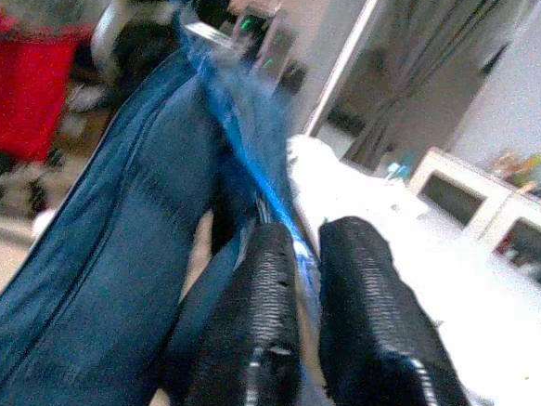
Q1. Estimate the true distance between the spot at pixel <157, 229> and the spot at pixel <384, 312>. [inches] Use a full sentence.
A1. Measured point to point, the spot at pixel <157, 229> and the spot at pixel <384, 312> are 6.3 inches apart.

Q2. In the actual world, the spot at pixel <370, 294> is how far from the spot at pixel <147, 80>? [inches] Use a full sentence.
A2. The Euclidean distance from the spot at pixel <370, 294> to the spot at pixel <147, 80> measures 7.3 inches.

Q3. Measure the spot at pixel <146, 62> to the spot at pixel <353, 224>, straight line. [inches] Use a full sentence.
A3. Measured in 3D, the distance from the spot at pixel <146, 62> to the spot at pixel <353, 224> is 7.2 inches.

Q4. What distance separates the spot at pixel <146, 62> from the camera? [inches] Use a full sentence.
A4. The camera is separated from the spot at pixel <146, 62> by 8.6 inches.

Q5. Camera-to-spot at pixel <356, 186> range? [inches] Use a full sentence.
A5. In this image, the depth of the spot at pixel <356, 186> is roughly 35.7 inches.

